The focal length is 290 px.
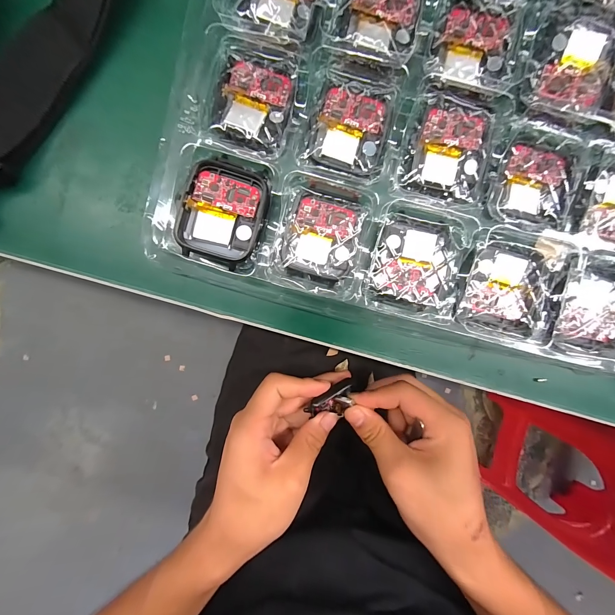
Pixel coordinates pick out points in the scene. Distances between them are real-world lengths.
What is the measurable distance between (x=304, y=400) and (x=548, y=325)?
16.6 cm

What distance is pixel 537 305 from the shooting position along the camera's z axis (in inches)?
5.79

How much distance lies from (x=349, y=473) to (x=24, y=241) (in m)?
0.329

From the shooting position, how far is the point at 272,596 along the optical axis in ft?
0.786

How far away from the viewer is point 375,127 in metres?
0.147

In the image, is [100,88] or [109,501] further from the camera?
[109,501]

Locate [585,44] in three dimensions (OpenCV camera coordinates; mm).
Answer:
(138, -131, 143)

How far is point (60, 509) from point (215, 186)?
3.547ft

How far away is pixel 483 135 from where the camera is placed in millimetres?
144

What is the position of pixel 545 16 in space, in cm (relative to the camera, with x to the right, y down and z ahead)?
(11.4, -14.0, 13.8)

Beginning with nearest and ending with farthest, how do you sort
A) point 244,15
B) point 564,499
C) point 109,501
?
point 244,15, point 109,501, point 564,499

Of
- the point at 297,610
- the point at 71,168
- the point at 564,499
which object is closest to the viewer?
the point at 71,168

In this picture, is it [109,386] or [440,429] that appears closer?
[440,429]

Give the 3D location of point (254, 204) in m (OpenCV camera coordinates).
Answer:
(-0.026, -0.050, 0.139)

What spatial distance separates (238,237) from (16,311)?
101.8 cm

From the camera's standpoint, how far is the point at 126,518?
2.650ft

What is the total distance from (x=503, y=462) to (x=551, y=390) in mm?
861

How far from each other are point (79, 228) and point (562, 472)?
134.3 cm

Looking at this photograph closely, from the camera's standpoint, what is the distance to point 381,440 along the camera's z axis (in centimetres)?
21.6

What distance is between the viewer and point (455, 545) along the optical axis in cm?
18.8

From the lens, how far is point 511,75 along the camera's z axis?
14.1 cm

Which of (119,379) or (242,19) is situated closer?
(242,19)

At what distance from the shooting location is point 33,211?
0.157 m
